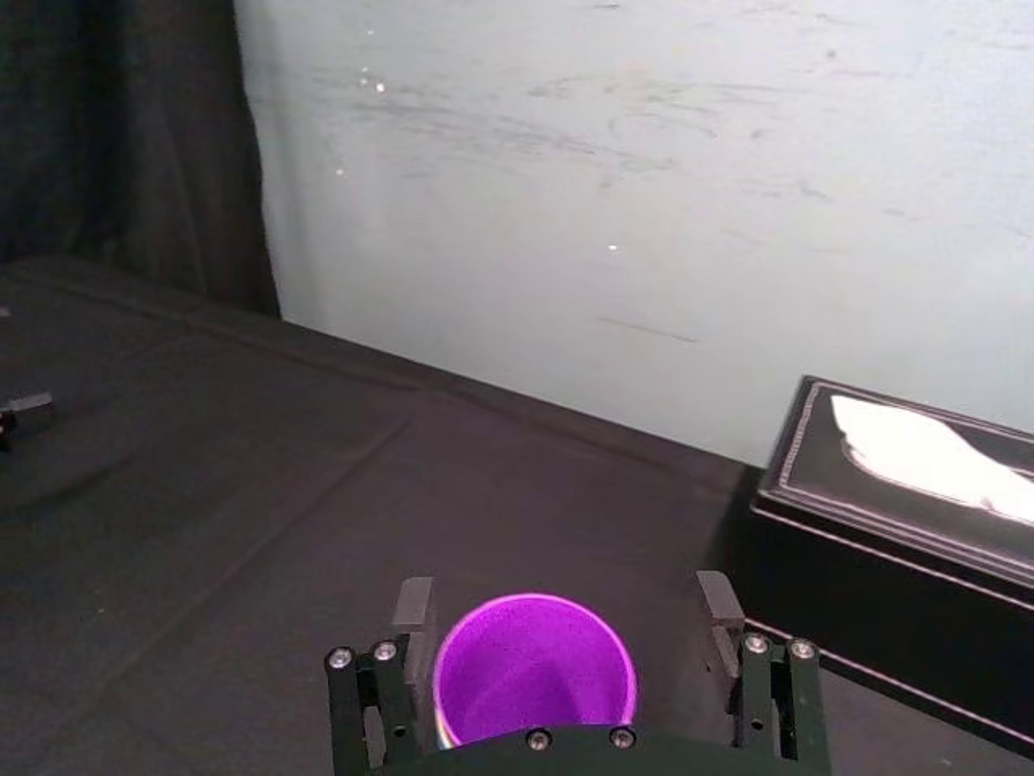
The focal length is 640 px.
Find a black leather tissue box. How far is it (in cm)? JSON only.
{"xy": [892, 508], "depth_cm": 28.6}
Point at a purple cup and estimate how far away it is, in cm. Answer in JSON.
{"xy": [529, 662], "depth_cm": 23.9}
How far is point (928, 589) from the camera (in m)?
0.271
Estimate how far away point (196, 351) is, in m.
0.578
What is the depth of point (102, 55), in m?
0.707
